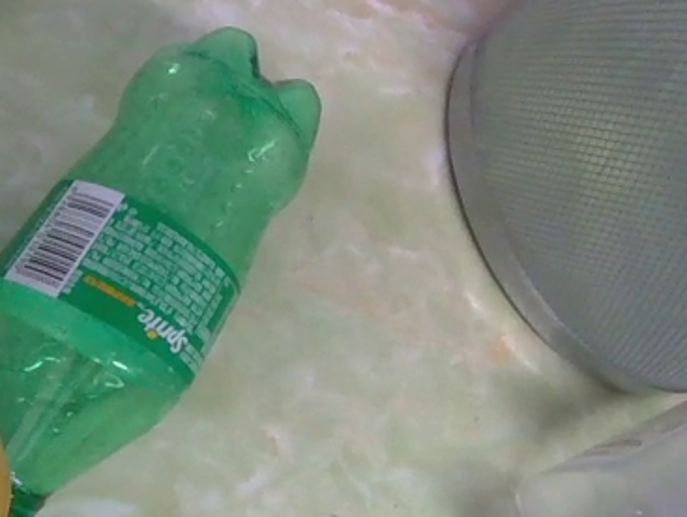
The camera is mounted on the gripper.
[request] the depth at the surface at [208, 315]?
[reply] 7.9 inches
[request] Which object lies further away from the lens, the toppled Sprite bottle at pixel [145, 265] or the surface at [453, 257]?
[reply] the surface at [453, 257]
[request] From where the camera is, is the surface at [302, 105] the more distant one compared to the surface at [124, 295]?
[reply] yes
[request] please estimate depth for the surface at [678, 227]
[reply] 10.0 inches
